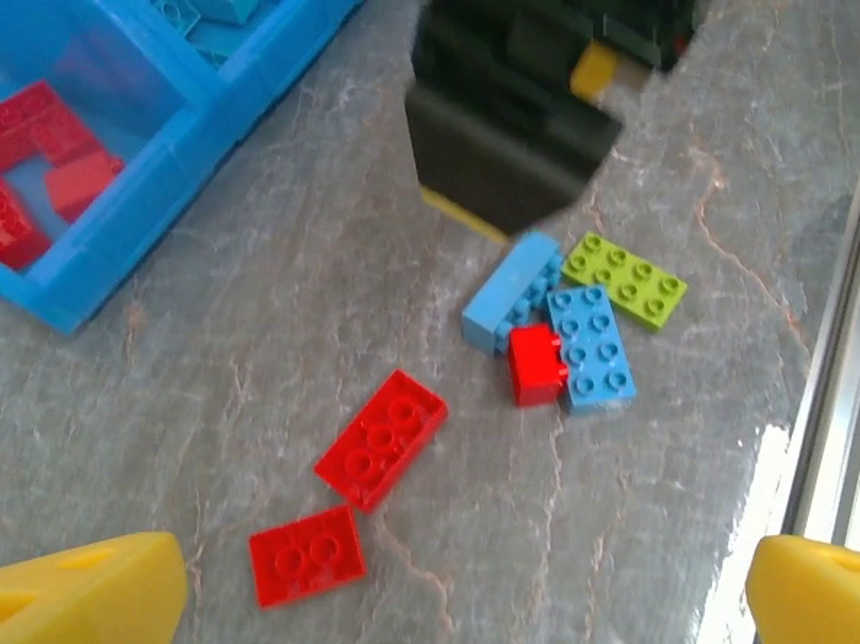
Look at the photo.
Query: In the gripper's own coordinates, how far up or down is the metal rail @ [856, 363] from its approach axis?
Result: down by 62 mm
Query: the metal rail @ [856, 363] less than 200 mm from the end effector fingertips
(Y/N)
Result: N
